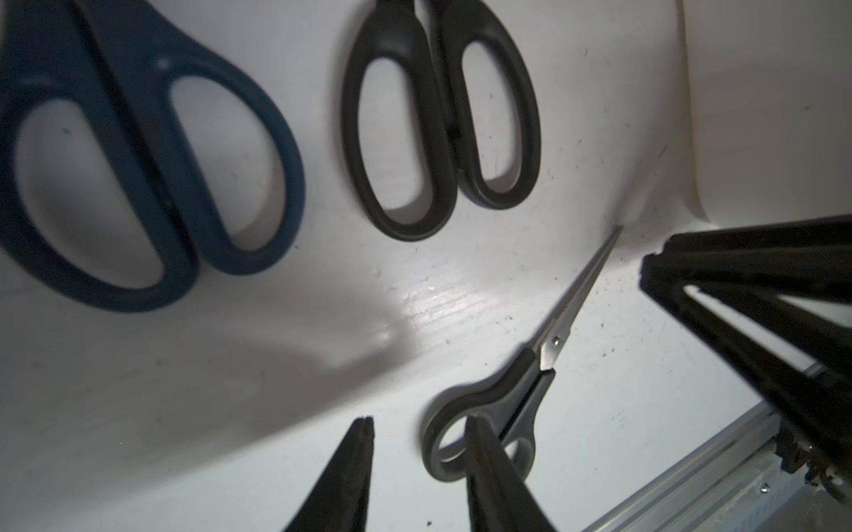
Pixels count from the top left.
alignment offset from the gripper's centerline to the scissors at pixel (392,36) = left 0.9 cm, up 10.4 cm
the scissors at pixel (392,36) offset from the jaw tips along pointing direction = 4.5 cm
